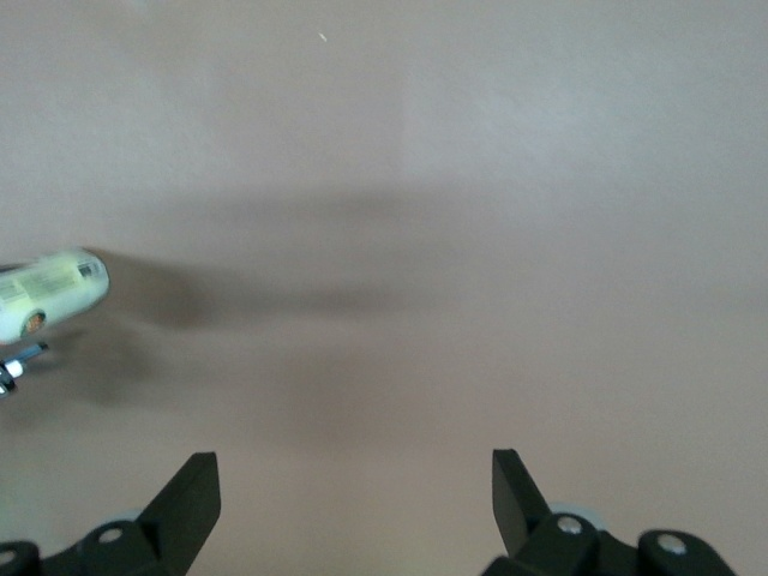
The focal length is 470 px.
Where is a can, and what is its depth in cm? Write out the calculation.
Location: (48, 294)
Opposite edges: (39, 257), (58, 322)
Span in pixels = sqrt((58 - 39)^2 + (322 - 257)^2) = 68 px
True span: about 7.3 cm
Depth = focal length * true span / span in pixels = 470 * 7.3 / 68 = 50.5 cm
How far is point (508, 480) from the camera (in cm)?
12.8
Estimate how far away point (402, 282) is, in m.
0.51
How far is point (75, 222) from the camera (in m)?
0.54
